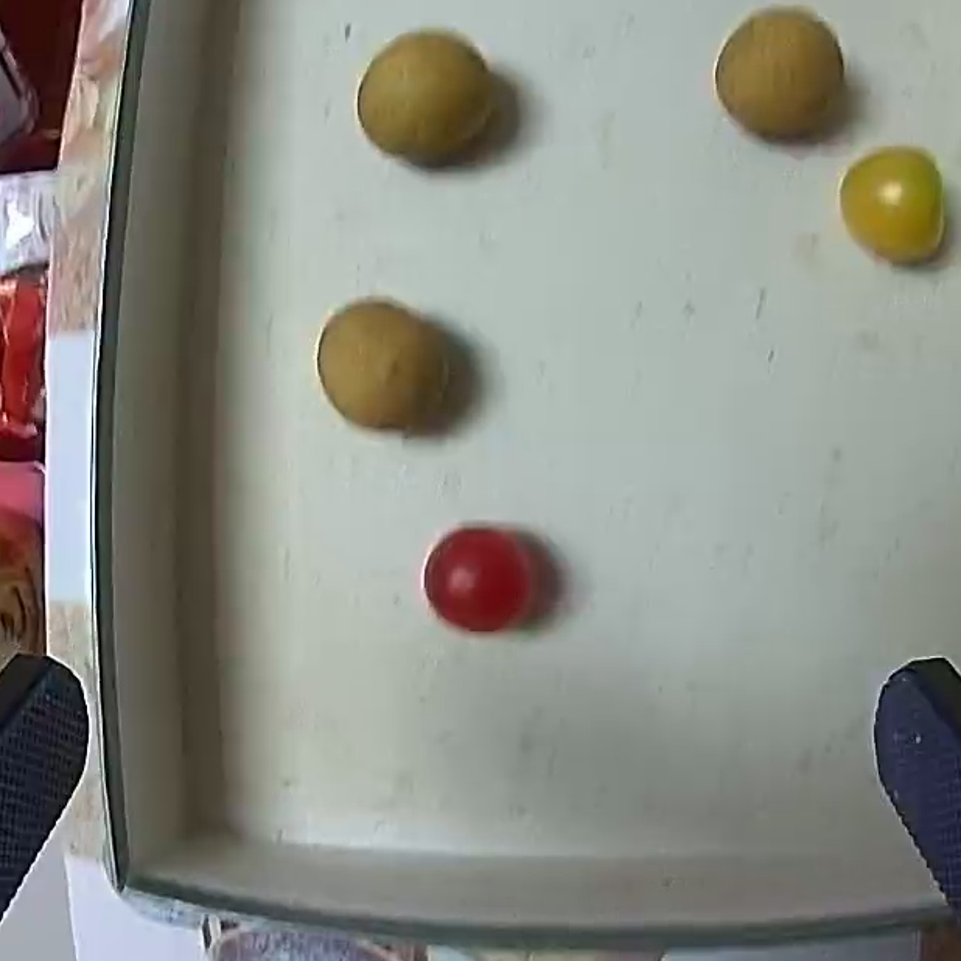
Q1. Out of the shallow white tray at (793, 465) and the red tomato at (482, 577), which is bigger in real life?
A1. shallow white tray

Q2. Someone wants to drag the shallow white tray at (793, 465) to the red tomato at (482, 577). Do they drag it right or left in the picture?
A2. left

